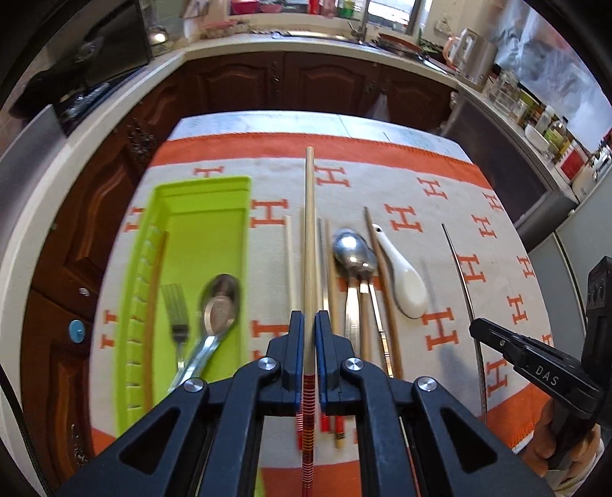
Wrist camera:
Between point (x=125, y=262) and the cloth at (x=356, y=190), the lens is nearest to point (x=125, y=262).
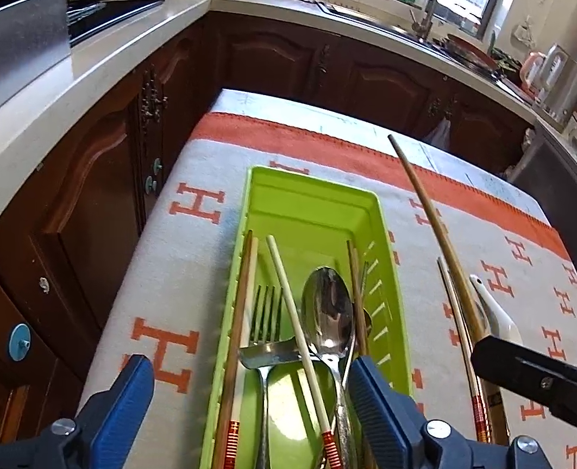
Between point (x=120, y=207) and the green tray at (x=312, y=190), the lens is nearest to the green tray at (x=312, y=190).
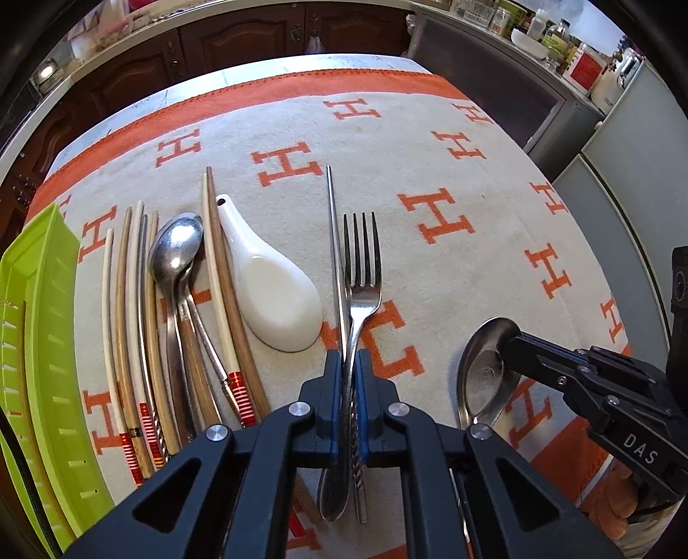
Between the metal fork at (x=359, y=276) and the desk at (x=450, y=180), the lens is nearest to the metal fork.
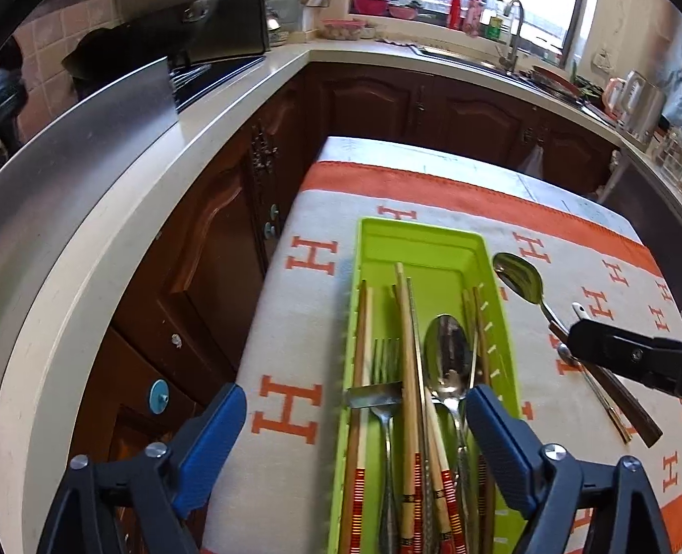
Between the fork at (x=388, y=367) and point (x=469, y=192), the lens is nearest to the fork at (x=388, y=367).
